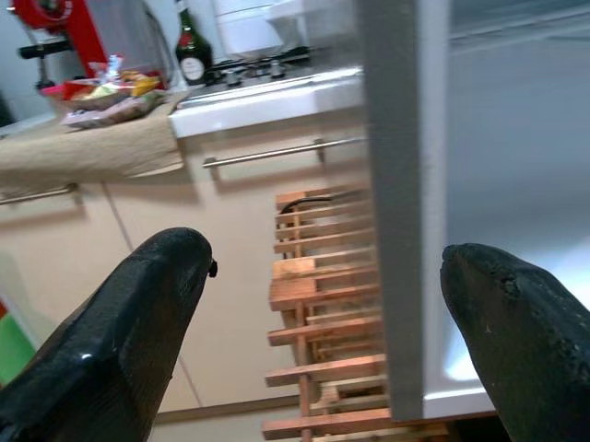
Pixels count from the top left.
[request] camera to pixel <183, 258> distance pls
Give it in metres. Round it.
[reply] 0.09
[request] Of pixel <17, 263> and pixel <345, 330>, which sits deeper in the scene?
[reply] pixel <17, 263>
[request] Say the depth of pixel <230, 405>. Give it in metres. Round it.
[reply] 0.93
[request] What's the length of the vector from pixel <407, 99> to pixel <230, 405> (metres)? Round it.
[reply] 0.95
[request] Which is nearer to us in this shot, pixel <393, 294> or pixel <181, 299>?
[reply] pixel <181, 299>
